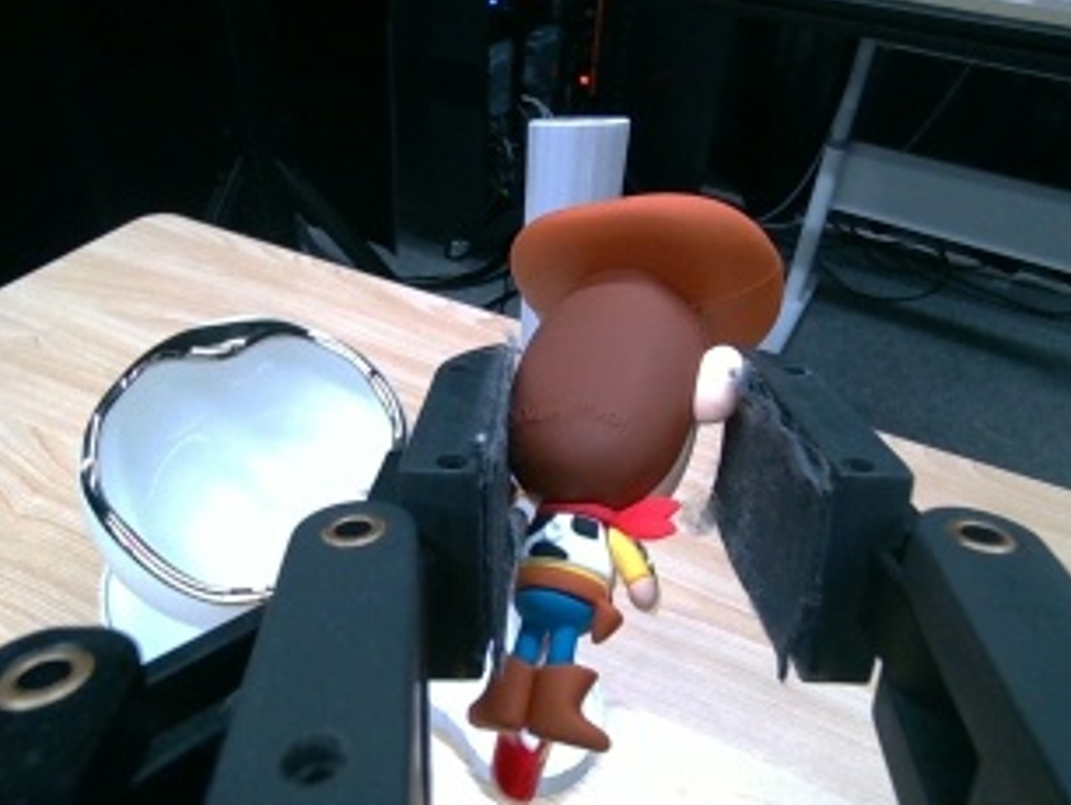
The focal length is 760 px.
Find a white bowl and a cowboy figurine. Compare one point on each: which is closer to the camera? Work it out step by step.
White bowl: at (243, 432), depth ~ 35.6 cm
Cowboy figurine: at (645, 271), depth ~ 11.0 cm
Compare the depths: 11.0 < 35.6
Closer: cowboy figurine
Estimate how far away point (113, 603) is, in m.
0.340
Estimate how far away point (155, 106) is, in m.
1.304
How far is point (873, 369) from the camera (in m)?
1.553
